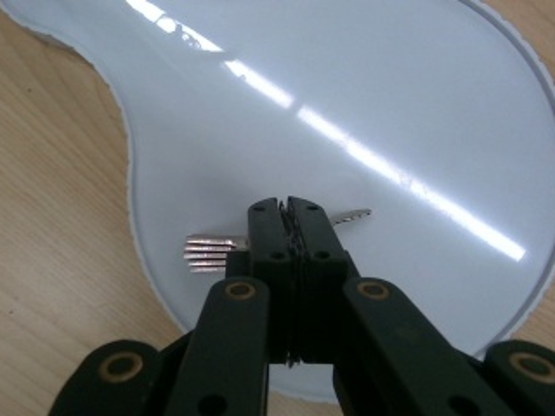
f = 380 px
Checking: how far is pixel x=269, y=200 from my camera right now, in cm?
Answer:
The depth is 13.2cm.
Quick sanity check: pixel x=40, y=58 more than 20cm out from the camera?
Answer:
No
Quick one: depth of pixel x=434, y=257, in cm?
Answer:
It's roughly 15.2cm from the lens.
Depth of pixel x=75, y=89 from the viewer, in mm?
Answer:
Close to 156mm.
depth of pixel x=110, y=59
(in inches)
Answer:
5.6in.
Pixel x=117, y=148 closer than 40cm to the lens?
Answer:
Yes
